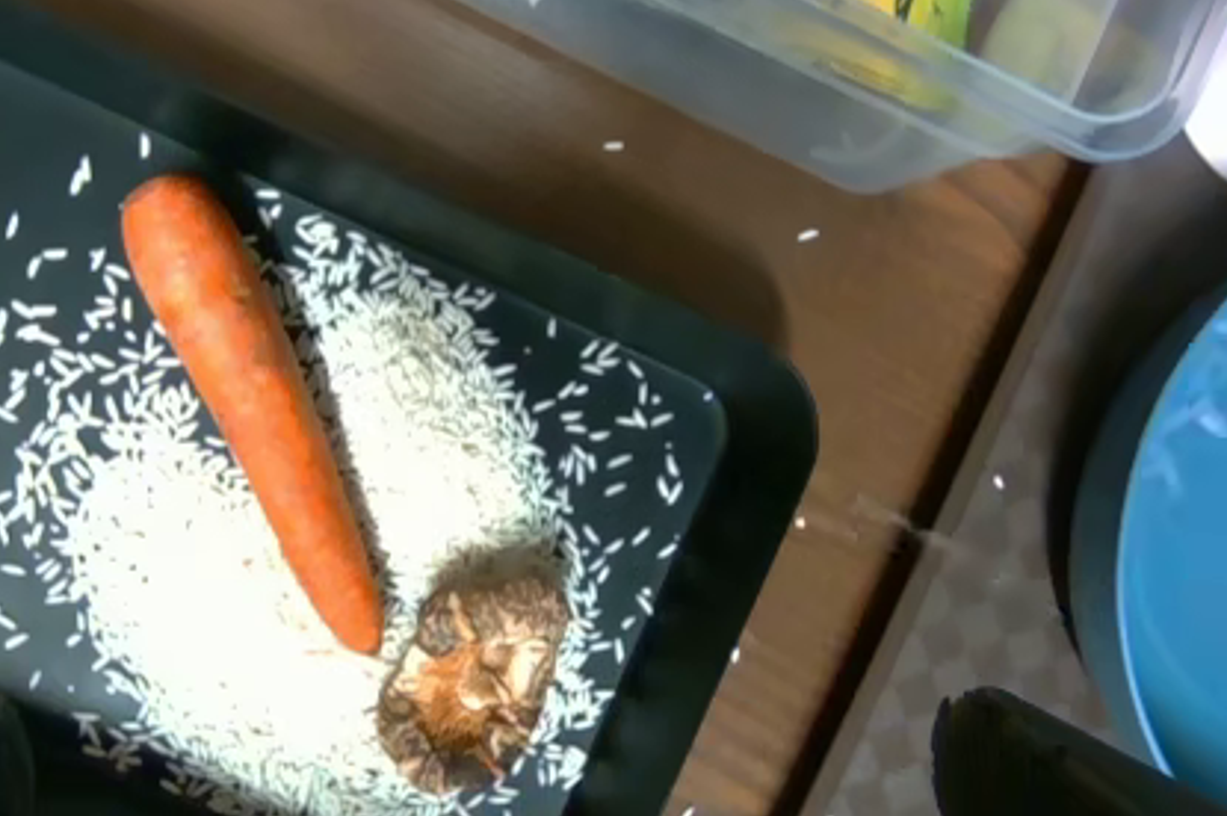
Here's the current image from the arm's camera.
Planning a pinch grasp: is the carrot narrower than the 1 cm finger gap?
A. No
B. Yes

A

